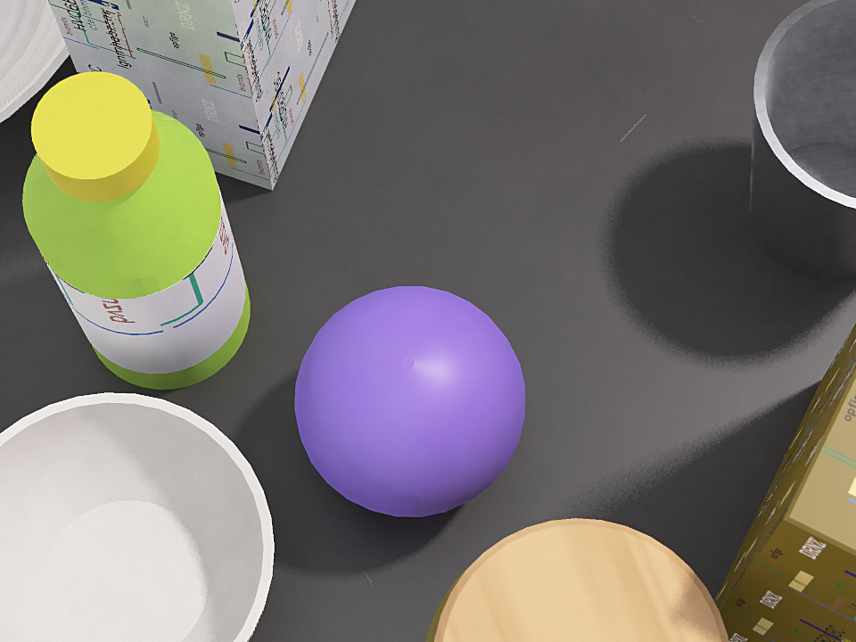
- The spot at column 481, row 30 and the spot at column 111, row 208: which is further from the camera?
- the spot at column 481, row 30
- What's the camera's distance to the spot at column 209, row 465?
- 0.513m
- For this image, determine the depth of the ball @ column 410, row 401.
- 0.473m
